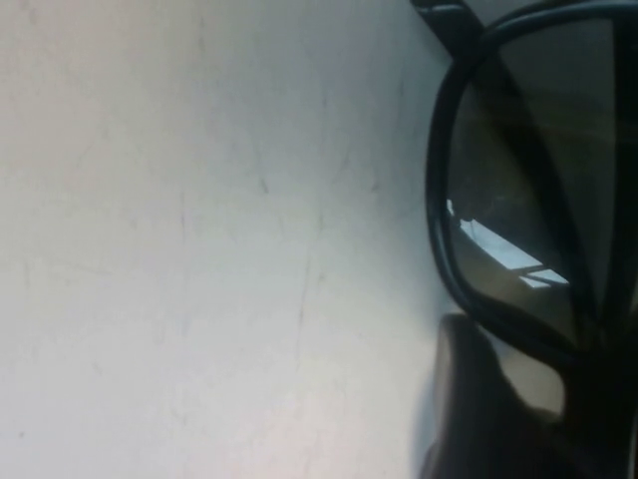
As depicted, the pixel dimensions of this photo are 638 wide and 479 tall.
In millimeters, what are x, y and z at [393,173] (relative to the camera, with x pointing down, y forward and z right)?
(-17, 132, 17)

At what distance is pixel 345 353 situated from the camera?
0.145 meters

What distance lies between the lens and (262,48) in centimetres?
12.6

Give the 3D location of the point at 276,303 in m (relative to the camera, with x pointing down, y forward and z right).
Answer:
(0.012, 0.142, -0.010)

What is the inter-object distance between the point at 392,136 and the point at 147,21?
56mm

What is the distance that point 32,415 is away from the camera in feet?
0.493

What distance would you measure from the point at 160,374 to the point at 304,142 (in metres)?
0.066

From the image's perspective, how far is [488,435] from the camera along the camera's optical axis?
0.063m

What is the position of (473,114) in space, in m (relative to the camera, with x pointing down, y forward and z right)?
(-0.028, 0.124, 0.032)

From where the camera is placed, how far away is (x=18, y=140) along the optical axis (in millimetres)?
132

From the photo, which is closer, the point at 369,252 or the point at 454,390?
the point at 454,390

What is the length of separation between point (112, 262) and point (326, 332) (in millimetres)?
52

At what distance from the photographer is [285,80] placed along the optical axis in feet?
0.417

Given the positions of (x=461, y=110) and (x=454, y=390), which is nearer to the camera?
(x=454, y=390)

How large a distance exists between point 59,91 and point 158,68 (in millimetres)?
22

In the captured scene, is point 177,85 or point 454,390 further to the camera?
point 177,85

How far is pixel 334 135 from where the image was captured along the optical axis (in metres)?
0.130

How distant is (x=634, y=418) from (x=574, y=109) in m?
0.059

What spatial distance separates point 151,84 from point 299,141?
0.109ft

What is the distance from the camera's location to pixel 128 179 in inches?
5.28

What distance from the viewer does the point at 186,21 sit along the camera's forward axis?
4.91 inches
